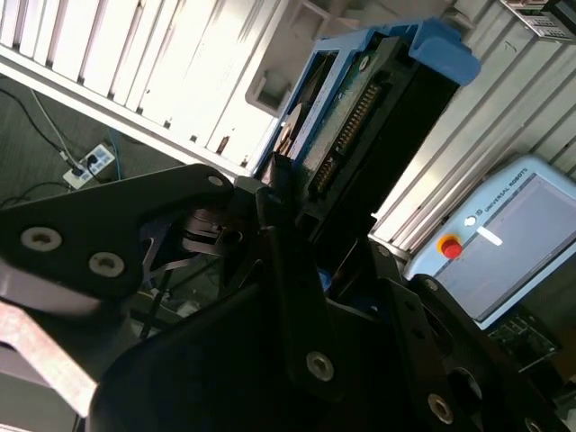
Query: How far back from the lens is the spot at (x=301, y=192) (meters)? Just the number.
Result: 0.126
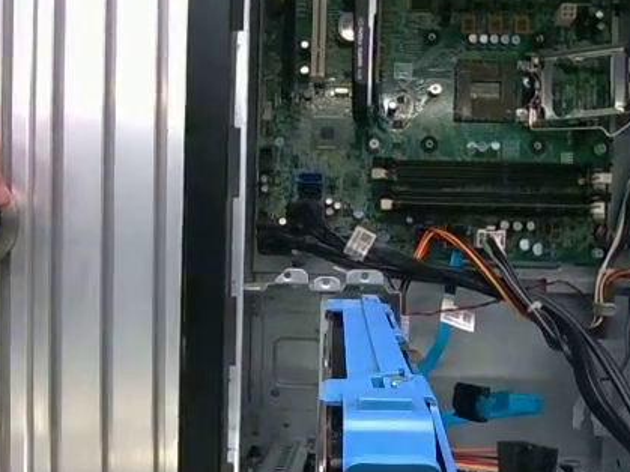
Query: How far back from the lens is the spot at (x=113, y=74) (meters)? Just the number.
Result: 0.464
